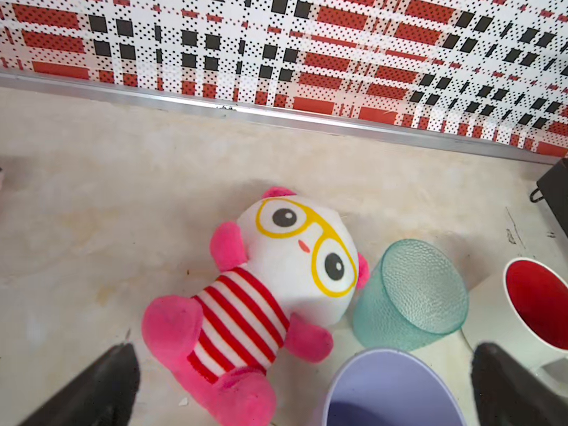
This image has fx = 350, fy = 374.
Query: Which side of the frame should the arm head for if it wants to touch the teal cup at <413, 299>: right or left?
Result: right
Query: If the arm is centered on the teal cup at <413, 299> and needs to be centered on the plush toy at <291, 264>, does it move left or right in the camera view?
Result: left
